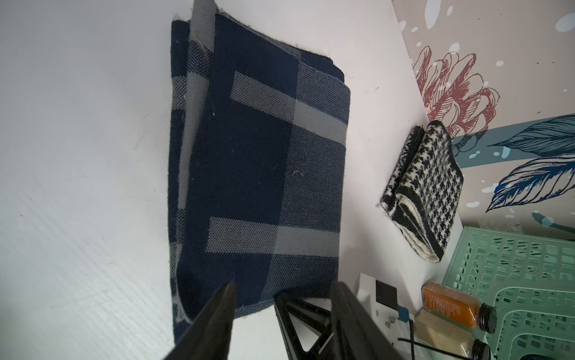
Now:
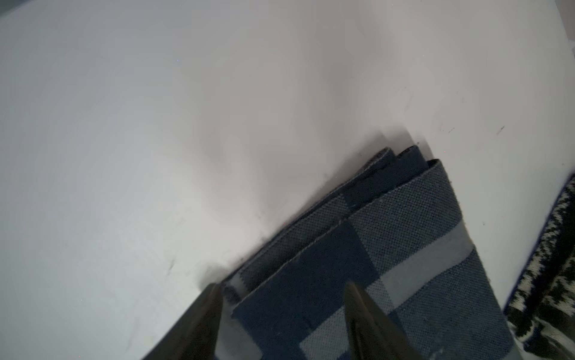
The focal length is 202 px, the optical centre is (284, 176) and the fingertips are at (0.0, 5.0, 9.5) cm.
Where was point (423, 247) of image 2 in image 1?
[323, 112]
